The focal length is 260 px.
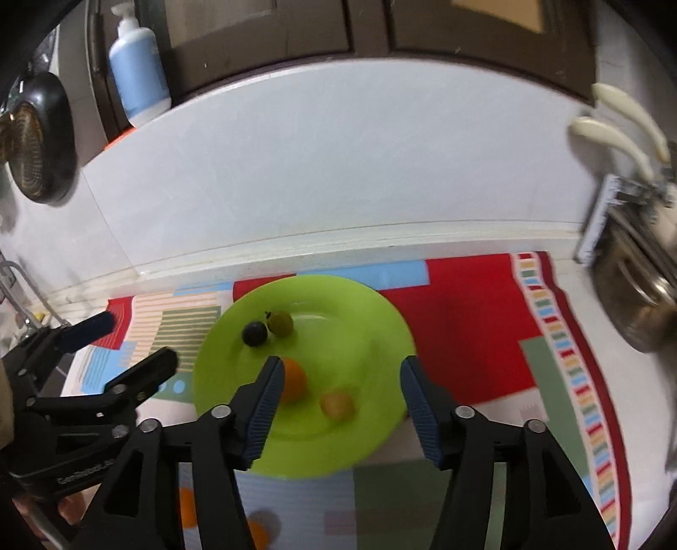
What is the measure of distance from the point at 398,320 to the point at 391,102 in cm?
20.8

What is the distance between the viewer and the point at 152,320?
0.305 m

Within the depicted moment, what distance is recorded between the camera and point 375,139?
0.711 ft

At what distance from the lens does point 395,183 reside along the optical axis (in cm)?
25.2

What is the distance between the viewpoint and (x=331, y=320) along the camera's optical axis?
0.268 m

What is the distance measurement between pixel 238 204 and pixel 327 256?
11.8cm

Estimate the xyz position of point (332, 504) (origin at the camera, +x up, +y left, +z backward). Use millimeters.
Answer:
(-166, 8, -152)

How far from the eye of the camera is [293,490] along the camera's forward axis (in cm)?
16.1

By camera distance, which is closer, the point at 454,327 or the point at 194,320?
the point at 454,327

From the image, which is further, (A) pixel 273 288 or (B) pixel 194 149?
(A) pixel 273 288

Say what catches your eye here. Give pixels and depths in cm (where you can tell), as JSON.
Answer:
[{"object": "green plate", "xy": [360, 322], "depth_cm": 25.8}, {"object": "black pan", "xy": [38, 140]}, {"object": "green-yellow fruit", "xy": [280, 324], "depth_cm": 25.3}, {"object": "dark plum", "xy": [254, 333], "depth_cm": 24.5}, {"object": "blue bottle", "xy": [138, 81]}, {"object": "small yellow fruit", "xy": [337, 405], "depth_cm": 18.9}]

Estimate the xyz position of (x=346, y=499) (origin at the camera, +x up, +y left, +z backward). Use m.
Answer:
(-0.161, -0.003, -0.154)

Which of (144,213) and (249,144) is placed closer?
(249,144)

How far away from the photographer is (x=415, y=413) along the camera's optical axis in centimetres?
9.1

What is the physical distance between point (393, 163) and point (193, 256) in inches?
10.73

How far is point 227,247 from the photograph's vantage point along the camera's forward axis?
0.301 meters

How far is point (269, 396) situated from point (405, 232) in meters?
0.248

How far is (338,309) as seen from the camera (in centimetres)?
27.3
